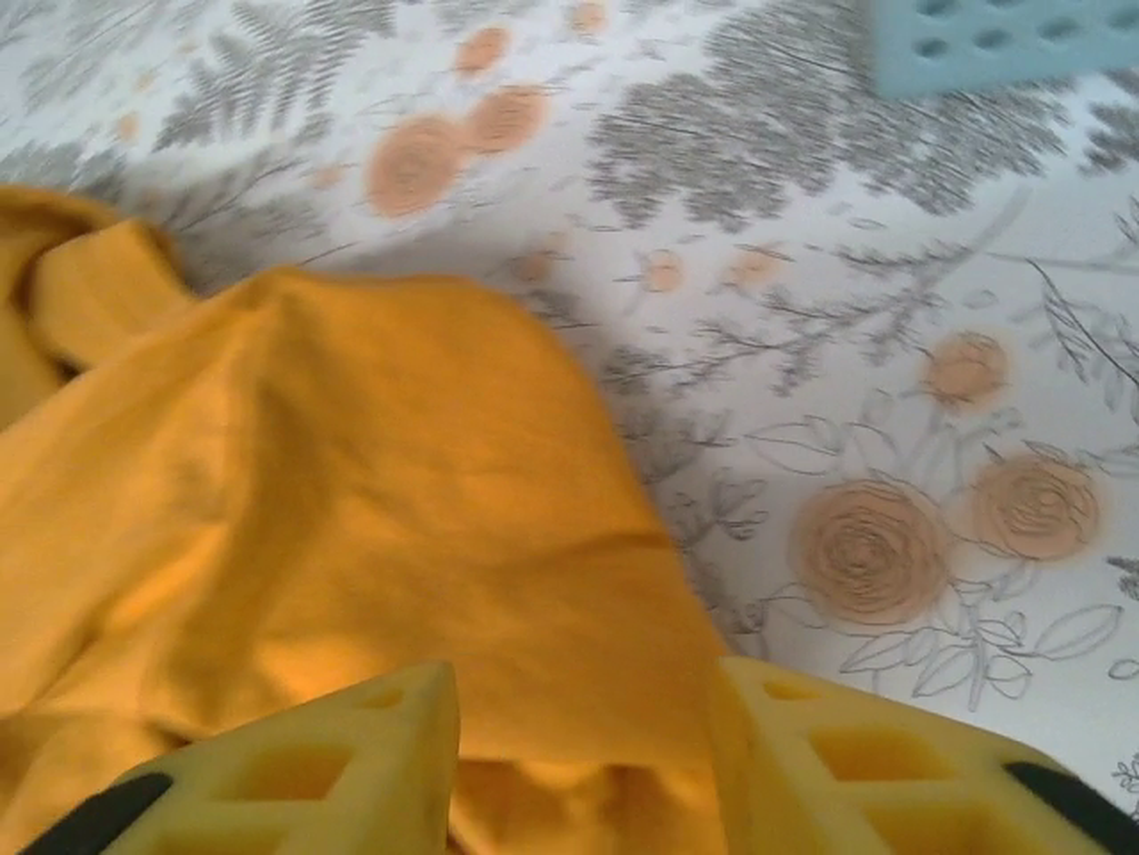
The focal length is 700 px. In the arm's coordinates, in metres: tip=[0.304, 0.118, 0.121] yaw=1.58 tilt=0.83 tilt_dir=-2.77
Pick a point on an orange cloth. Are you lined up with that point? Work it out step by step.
Orange cloth: at (310, 485)
Where the gripper would land if lowered straight down: (687, 679)
Offset right in the picture ≈ -0.084 m
Offset up in the picture ≈ 0.045 m
Picture right, in the arm's axes = (cos(yaw), sin(yaw)) = (cos(1.58), sin(1.58)) = (-0.009, 1.000)
Picture up, in the arm's axes = (-sin(yaw), cos(yaw)) = (-1.000, -0.009)
Move = offset right × picture right + offset up × picture up = -0.084 × (-0.009, 1.000) + 0.045 × (-1.000, -0.009) = (-0.044, -0.084) m
Goal = tip + move = (0.304, 0.118) + (-0.044, -0.084) = (0.260, 0.034) m
Distance to move = √((-0.044)² + (-0.084)²) = 0.095 m
Lined up (within 0.02 m)? 0.095 ≥ 0.02, so no
